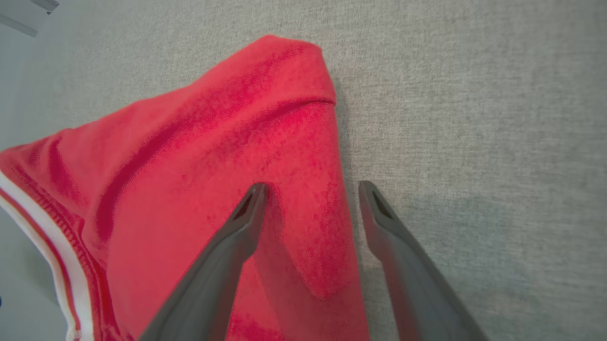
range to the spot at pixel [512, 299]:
0.093 metres
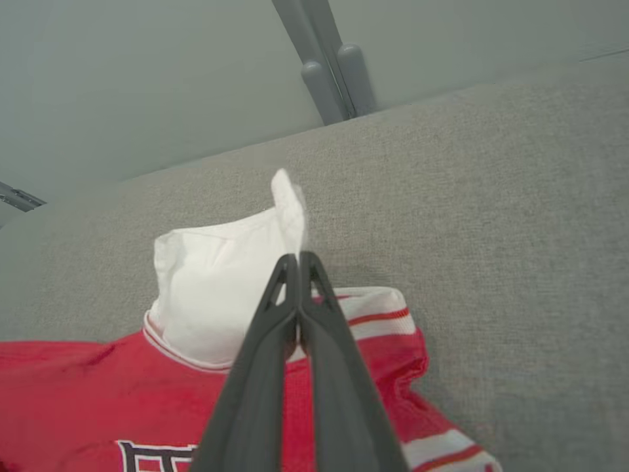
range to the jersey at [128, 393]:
0.213 metres
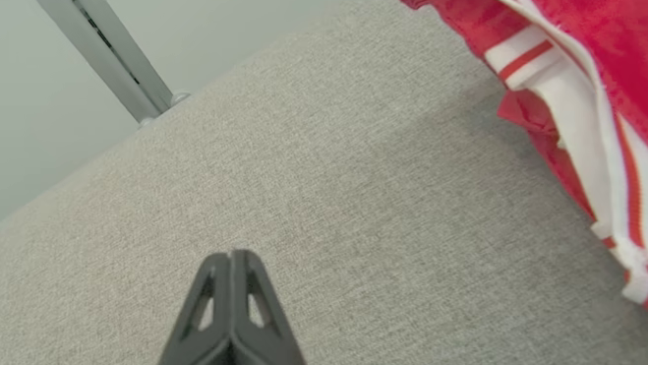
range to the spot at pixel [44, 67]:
0.653 metres
